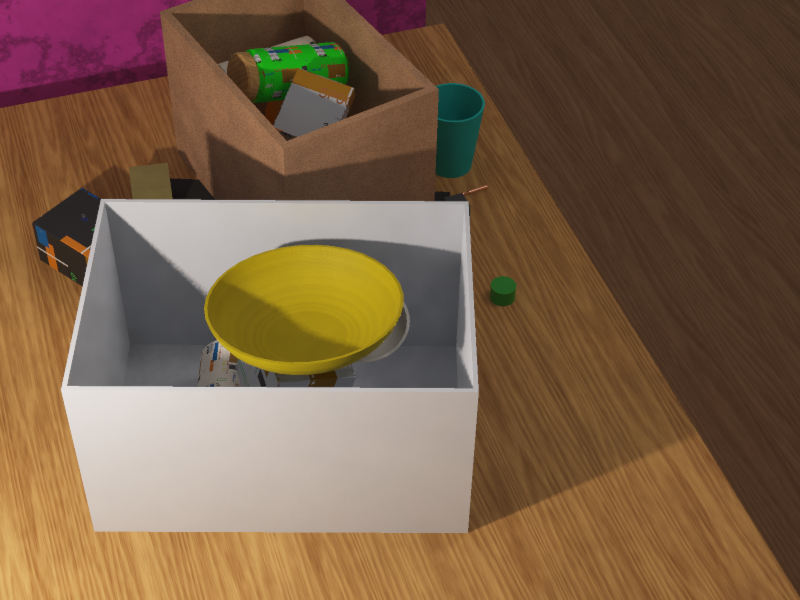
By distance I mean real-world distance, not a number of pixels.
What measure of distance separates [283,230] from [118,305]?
207mm

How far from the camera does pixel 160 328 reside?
5.402 ft

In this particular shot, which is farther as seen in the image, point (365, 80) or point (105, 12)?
point (105, 12)

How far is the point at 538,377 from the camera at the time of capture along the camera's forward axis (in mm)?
1642

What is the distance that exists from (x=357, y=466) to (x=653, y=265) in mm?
1613

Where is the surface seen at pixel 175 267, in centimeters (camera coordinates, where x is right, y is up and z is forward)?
(-24.2, 3.5, 157.8)

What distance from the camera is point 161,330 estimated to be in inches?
64.92

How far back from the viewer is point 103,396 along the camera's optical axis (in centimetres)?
133.8

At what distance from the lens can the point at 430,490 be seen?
144.1 cm

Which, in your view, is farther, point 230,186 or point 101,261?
point 230,186

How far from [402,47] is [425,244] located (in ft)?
1.964

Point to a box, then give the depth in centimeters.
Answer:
[312,104], 169.1 centimeters

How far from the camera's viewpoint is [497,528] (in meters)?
1.497

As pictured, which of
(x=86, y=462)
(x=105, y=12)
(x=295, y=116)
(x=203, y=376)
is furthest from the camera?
(x=105, y=12)

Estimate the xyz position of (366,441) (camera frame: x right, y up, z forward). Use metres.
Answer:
(-0.032, -0.134, 1.386)

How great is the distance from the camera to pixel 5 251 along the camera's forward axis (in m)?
1.773

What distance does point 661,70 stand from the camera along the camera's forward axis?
336.4cm

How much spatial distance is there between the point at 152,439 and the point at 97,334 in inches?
5.99

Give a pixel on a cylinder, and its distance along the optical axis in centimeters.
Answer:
[503, 291], 170.7 centimeters
